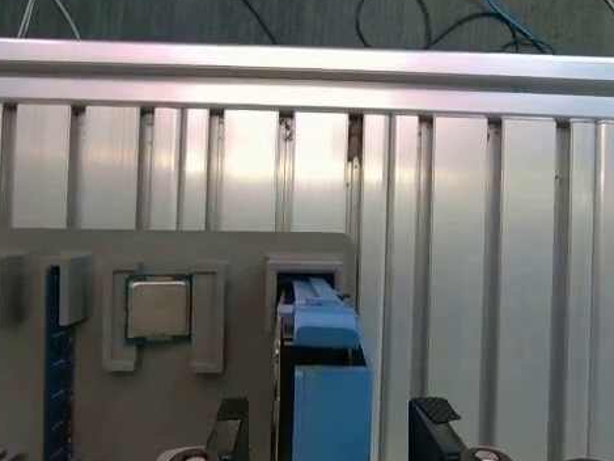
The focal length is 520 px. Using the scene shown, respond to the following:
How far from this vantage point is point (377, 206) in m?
0.298

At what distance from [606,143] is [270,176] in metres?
0.195

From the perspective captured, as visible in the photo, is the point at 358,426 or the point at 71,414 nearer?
the point at 358,426

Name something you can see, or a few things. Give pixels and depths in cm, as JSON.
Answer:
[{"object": "processor chip", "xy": [160, 308], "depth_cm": 27.7}, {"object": "slatted metal table", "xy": [537, 292], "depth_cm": 30.0}, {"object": "grey holder", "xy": [172, 253], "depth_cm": 28.5}, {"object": "disk", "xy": [327, 389], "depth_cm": 13.7}]

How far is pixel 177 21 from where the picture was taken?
1.137 m

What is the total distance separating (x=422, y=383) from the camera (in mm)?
300

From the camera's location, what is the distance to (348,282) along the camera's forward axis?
29.5 cm

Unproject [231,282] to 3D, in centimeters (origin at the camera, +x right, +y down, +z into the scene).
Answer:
(-4.2, 2.8, 28.5)

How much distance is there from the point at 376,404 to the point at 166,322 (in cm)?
12.6

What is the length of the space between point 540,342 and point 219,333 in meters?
0.182

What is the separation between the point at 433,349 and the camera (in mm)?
298

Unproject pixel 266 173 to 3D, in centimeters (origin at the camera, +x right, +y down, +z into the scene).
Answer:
(-2.3, -3.3, 29.6)

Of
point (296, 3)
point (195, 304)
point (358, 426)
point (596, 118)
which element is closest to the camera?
point (358, 426)

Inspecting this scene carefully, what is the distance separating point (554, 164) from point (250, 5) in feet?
3.260

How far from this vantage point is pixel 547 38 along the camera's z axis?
115.1 centimetres

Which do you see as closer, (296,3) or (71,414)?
(71,414)

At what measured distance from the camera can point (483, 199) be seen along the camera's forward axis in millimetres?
299

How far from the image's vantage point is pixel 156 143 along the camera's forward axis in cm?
29.6
